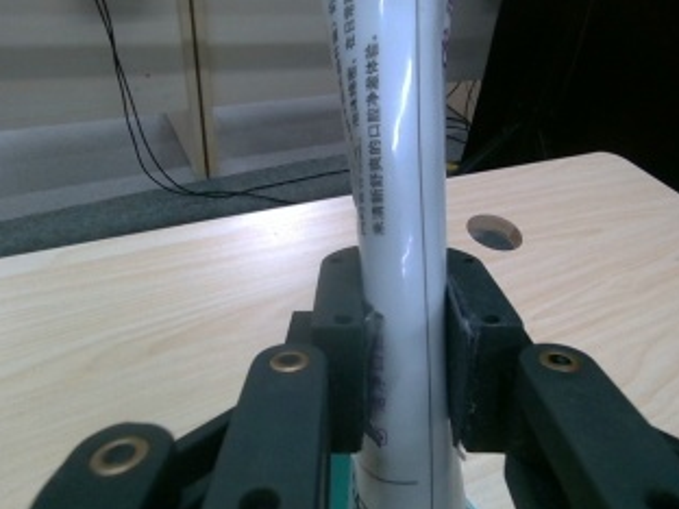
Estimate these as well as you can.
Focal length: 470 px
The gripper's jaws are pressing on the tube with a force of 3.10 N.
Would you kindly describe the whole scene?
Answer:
A dark gripper is holding an upright white tube with printed writing in front of a light-coloured table. The table has a round hole near its far edge. Behind it, there are pale panels, some black cables and a large dark area on the right.
What's the range from the camera to the spot at (582, 275)? Give it in inches. A rough figure will do.
Answer:
about 15 inches
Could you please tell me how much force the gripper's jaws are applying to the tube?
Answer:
The jaws are applying a force of 3.10 N to the tube.
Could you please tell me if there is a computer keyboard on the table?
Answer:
No, there is no keyboard visible on the table.
What's the difference between how far the spot at (671, 399) is and how far the white tube at (403, 214) is from the camera? Give it in inches. A rough figure will do.
Answer:
about 8 inches
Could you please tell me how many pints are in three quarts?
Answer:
There are six pints in three quarts.
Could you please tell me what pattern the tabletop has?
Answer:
The tabletop has a pale wood-grain pattern with fine streaks.
Looking at this photo, what's the depth of the spot at (207, 51)? Give it in inches. A rough figure will do.
Answer:
about 51 inches
For this image, determine the depth of the spot at (336, 301). Give it in inches. A rough figure will do.
Answer:
about 3 inches
